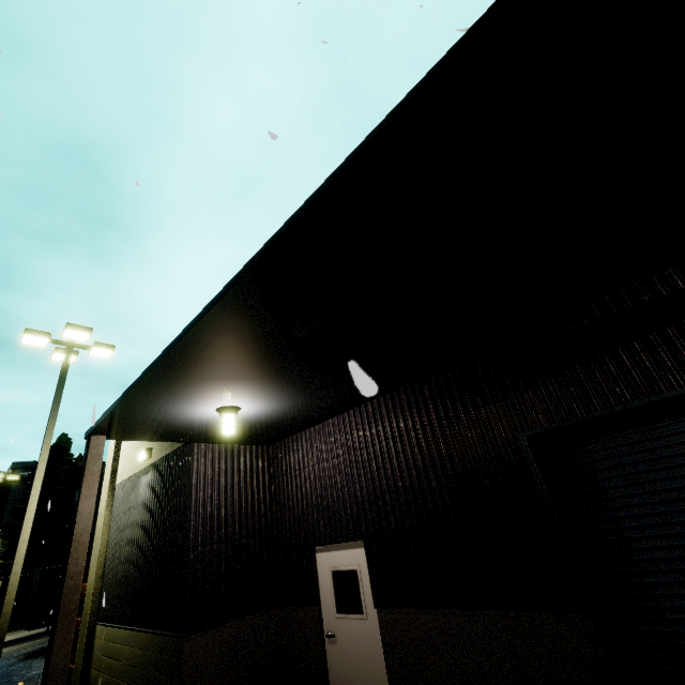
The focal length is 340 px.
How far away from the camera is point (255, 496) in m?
8.03

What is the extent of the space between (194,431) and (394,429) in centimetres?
396

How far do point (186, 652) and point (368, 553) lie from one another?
140 inches

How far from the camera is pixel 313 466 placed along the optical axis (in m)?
7.61

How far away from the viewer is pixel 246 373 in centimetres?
483

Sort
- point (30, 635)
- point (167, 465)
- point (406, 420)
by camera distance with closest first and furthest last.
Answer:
1. point (406, 420)
2. point (167, 465)
3. point (30, 635)

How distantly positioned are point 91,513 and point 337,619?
15.5 feet

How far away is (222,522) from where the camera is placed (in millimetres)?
7258

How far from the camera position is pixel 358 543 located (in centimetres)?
642

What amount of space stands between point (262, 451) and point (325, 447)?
6.94ft

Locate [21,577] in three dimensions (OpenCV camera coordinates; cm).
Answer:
(-2042, 1496, 2181)

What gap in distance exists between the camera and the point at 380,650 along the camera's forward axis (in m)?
5.63

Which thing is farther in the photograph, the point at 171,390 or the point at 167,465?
the point at 167,465

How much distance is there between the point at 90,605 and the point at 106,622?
1.00 metres

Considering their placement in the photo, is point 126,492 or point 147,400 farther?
point 126,492

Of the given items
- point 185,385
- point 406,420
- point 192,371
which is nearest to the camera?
point 192,371

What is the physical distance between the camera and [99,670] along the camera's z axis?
27.2 feet

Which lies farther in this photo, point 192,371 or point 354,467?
point 354,467

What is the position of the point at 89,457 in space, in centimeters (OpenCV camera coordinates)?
(-438, 199, 593)

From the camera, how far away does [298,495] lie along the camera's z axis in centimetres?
773

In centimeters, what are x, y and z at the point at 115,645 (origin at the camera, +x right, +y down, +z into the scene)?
(-530, 707, 798)

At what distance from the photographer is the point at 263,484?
327 inches

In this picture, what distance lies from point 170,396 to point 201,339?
1800 mm
